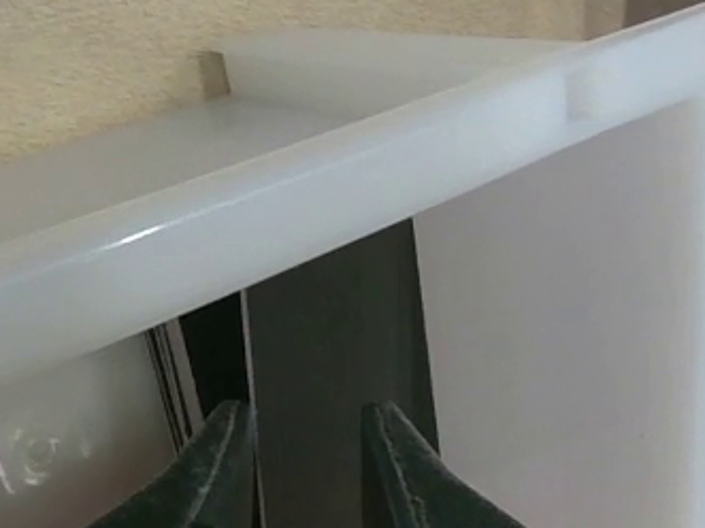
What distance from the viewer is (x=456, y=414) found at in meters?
0.196

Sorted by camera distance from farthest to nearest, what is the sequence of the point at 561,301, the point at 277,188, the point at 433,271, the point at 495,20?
1. the point at 495,20
2. the point at 433,271
3. the point at 561,301
4. the point at 277,188

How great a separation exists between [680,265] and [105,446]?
10.5cm

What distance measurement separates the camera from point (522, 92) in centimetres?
10.5

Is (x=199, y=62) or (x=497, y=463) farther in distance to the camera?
(x=497, y=463)

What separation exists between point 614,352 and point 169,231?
9.6cm

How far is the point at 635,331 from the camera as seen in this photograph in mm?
149

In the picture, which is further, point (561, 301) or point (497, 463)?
point (497, 463)

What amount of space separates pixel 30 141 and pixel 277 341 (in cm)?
5.3

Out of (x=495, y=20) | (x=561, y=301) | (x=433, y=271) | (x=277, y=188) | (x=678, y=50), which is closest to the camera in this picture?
(x=277, y=188)

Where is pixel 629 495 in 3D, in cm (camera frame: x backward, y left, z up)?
(-16.3, -4.9, -4.1)

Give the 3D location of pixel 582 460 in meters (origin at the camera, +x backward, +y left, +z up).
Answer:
(-0.170, -0.042, -0.036)

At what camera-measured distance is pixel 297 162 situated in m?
0.090

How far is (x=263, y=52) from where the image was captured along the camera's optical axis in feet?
0.513

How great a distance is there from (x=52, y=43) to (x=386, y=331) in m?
0.081

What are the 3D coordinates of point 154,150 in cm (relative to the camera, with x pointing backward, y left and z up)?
(-14.2, 3.0, 1.7)

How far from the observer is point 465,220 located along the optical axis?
0.172 metres

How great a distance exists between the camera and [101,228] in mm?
79

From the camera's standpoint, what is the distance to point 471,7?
205 millimetres

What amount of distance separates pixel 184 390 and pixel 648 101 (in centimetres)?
9.5

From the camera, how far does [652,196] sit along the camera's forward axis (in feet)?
0.452

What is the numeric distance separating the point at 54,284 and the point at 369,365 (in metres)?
0.111
